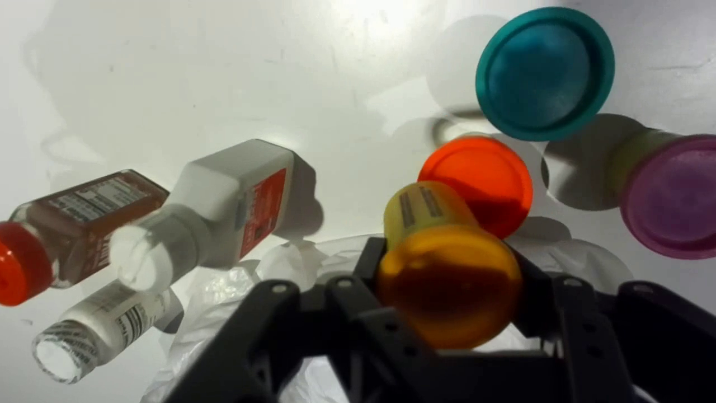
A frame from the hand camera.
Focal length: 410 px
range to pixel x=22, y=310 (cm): 39.9
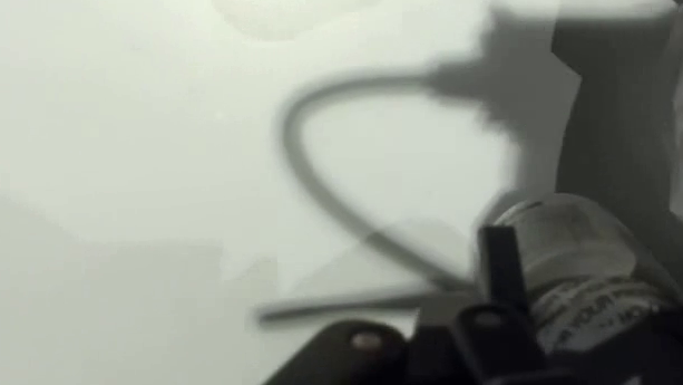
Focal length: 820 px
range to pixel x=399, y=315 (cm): 32.9
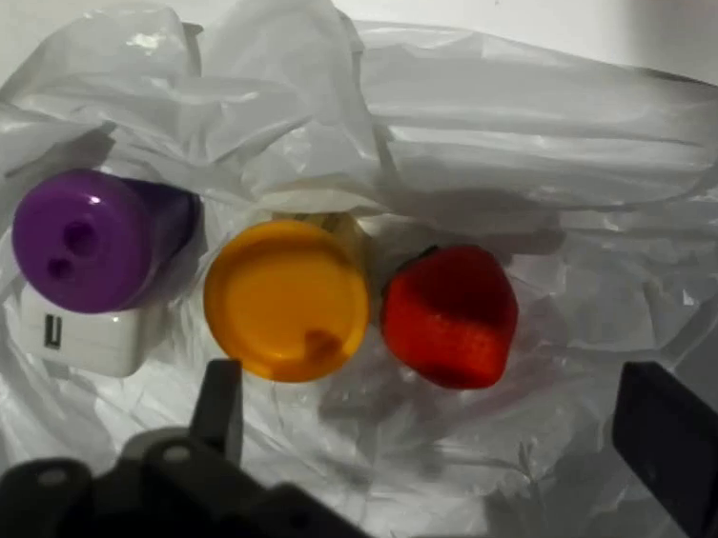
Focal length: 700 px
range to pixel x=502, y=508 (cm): 28.0
